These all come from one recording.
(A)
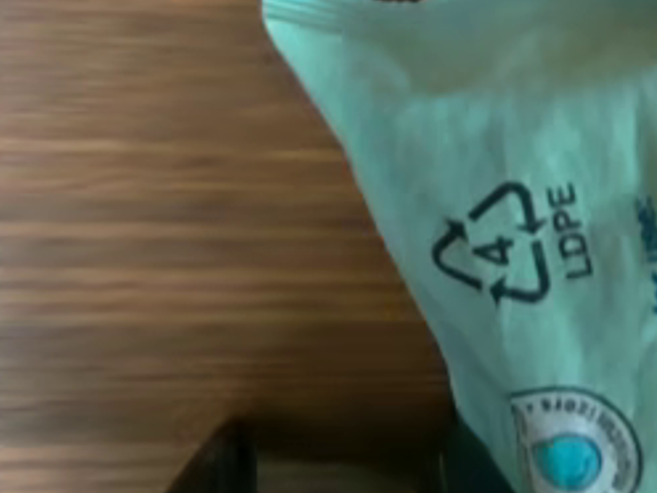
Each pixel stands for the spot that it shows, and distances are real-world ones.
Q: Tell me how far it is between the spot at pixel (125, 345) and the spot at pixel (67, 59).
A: 3.1 cm
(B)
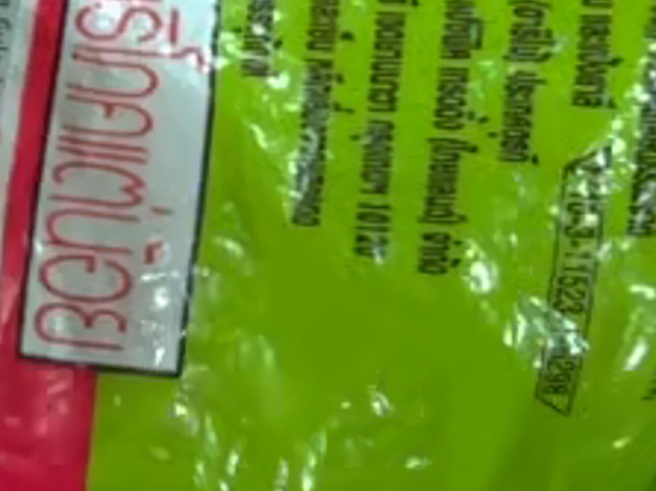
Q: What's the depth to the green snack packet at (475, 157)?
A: 7.0 cm
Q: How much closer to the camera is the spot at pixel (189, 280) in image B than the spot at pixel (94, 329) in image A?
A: 2.1 cm
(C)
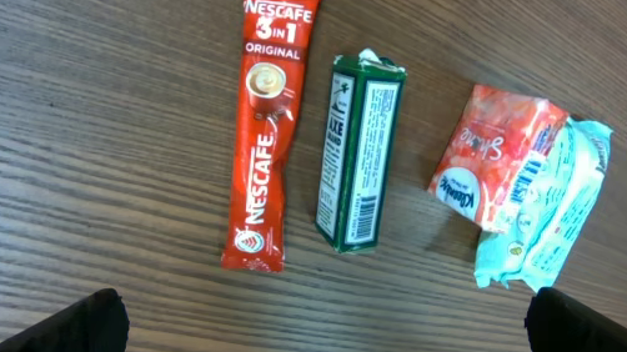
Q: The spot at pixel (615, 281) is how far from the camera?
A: 37.2 cm
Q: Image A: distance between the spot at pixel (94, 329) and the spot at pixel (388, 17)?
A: 4.4 cm
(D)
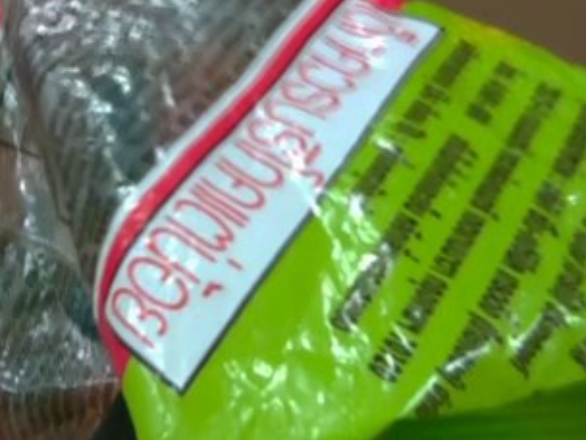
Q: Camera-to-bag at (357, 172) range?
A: 6.9 cm
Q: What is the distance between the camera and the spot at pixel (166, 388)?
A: 6.2 cm
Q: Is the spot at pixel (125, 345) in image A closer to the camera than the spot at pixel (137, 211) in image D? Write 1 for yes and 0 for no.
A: 0
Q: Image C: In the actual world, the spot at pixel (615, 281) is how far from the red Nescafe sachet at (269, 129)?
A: 37.5 cm
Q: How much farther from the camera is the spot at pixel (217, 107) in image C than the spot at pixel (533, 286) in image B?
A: 12.4 cm
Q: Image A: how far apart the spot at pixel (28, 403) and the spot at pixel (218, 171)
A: 3.3 cm
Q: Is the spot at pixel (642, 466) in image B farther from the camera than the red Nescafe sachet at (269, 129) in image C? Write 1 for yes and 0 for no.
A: 0
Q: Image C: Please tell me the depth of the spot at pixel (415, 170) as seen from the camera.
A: 24.8 cm
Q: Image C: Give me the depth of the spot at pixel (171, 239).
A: 21.3 cm
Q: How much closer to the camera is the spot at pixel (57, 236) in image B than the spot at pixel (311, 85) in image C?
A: 13.8 cm
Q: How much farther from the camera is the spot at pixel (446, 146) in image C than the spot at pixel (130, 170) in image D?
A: 17.9 cm
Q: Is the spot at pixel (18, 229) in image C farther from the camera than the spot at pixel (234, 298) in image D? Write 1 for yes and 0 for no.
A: 1
